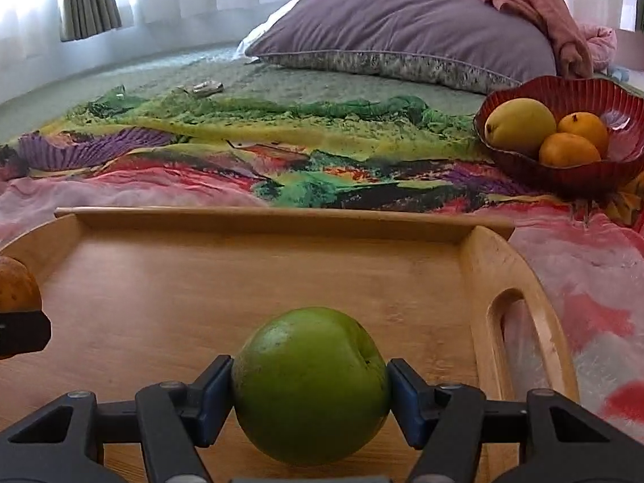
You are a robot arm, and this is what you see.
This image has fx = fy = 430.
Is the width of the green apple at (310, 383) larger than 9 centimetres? no
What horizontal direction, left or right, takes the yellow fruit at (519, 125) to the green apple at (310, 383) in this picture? left
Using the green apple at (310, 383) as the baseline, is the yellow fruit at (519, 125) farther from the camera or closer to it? farther
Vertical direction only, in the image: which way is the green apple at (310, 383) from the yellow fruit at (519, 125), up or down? down
